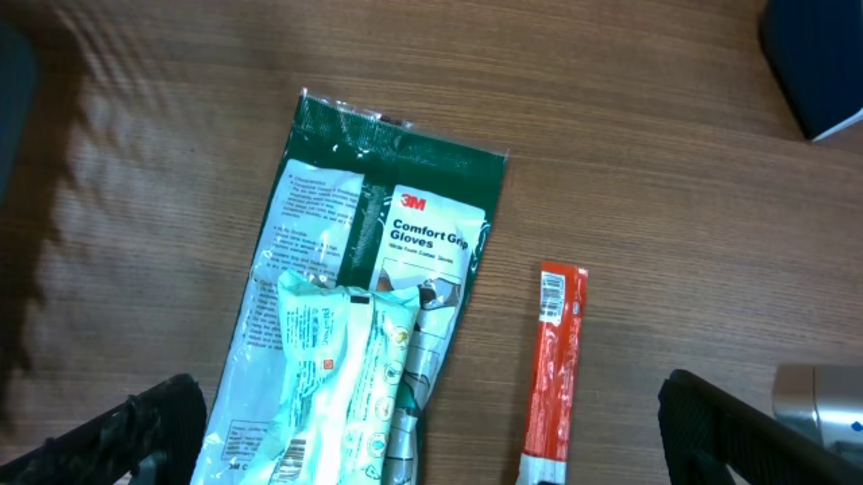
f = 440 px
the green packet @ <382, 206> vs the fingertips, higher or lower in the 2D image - Higher
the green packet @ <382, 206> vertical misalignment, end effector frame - Down 2.7cm
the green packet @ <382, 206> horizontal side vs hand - Left
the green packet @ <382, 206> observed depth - 27.1cm
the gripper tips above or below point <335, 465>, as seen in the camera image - Above
